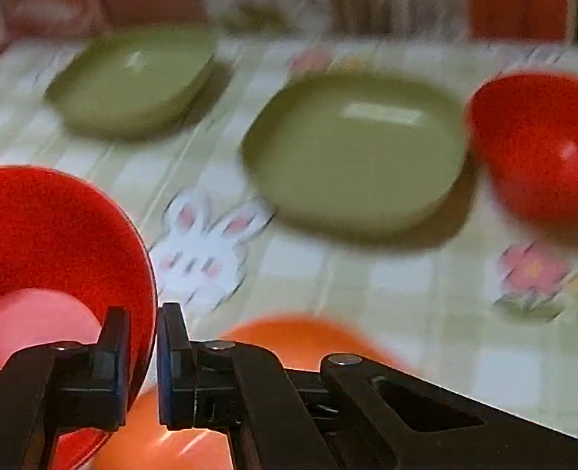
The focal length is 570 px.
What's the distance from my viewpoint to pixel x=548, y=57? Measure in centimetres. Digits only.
46.6
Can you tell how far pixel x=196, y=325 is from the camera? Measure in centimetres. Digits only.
32.1
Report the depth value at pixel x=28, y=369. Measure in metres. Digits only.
0.084
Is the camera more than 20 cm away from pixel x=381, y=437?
No
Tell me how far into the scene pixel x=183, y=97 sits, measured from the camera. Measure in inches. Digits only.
17.4
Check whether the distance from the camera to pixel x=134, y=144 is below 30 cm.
No
